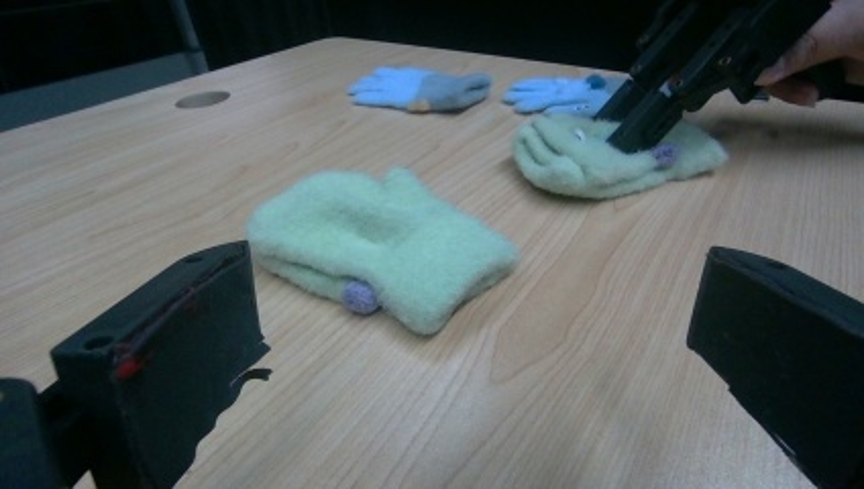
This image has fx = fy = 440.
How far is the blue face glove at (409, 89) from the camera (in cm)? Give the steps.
Real size ≈ 12.7 cm
Edge pixels: (349, 89), (488, 89)
Size in pixels = 488 - 349 = 139 px
Depth = focal length · real size / size in pixels = 440 · 12.7 / 139 = 40.2 cm
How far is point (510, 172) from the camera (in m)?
0.272
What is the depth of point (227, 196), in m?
0.266
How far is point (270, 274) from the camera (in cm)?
20.6
